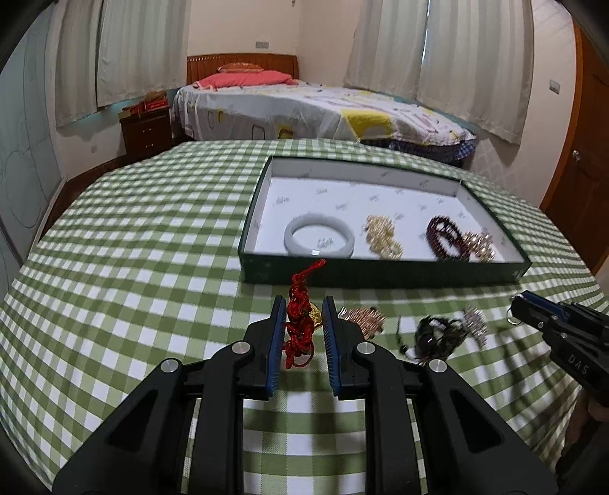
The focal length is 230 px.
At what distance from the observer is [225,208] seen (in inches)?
10.64

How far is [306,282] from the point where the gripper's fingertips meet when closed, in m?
0.056

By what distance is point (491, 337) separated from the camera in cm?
15.1

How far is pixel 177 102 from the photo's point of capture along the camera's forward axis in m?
1.603

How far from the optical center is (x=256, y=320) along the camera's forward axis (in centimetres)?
16.3

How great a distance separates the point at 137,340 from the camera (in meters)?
0.133

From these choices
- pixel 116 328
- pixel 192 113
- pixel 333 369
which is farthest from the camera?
pixel 192 113

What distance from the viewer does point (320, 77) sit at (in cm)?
215.9

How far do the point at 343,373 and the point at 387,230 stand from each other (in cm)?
18.8

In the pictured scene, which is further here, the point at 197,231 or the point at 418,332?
the point at 197,231

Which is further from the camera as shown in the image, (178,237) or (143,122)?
(143,122)

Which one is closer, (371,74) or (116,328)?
(116,328)

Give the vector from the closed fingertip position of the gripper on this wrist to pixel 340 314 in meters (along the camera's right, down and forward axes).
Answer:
(0.028, 0.017, 0.041)

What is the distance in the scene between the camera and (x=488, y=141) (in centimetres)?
120.0

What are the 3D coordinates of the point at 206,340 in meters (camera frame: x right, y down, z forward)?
(-0.069, 0.067, 0.146)

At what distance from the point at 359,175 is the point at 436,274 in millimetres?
207

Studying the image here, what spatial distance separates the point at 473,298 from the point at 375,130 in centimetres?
59.2

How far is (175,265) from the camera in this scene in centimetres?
19.4

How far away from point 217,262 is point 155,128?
2.022 m

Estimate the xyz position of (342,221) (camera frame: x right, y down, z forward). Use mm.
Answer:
(43, -27, 263)

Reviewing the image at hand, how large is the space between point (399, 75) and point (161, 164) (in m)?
1.937

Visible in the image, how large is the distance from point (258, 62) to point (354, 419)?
2902 millimetres

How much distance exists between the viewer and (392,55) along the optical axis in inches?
53.89

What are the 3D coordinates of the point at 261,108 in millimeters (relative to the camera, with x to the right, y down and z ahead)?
(-165, -521, 772)

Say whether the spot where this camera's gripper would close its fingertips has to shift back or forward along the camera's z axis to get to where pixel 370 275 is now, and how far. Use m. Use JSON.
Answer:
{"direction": "forward", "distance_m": 0.050}

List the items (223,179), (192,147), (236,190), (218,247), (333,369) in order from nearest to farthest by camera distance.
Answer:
(333,369), (218,247), (236,190), (223,179), (192,147)

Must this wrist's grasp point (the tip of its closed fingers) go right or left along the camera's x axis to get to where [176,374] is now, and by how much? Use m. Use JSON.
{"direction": "left", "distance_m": 0.038}
